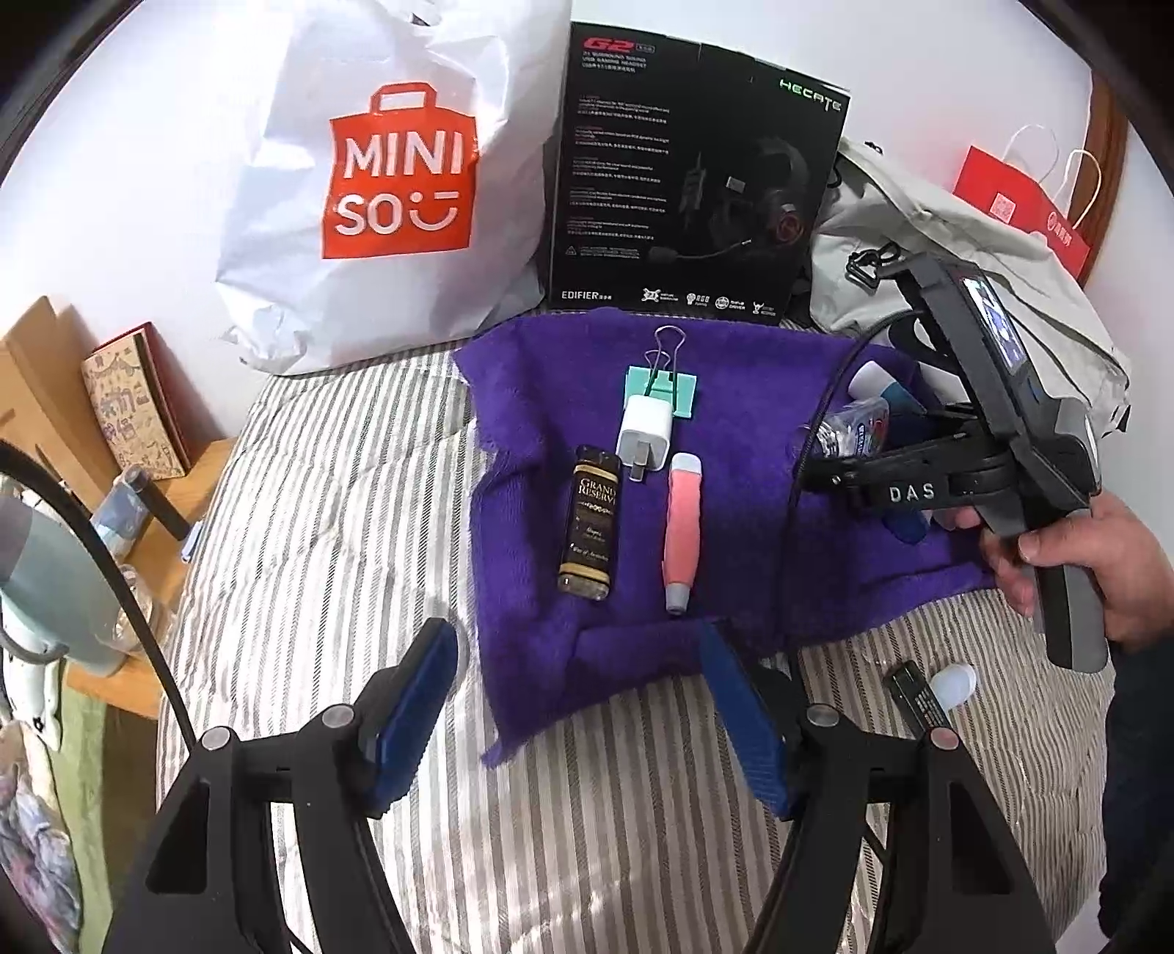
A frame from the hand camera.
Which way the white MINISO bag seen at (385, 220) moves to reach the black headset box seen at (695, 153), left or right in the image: right.
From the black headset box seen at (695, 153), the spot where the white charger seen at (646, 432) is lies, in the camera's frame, 1.8 in to the left, 8.2 in down and 0.5 in back.
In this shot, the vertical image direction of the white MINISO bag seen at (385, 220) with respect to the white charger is up.
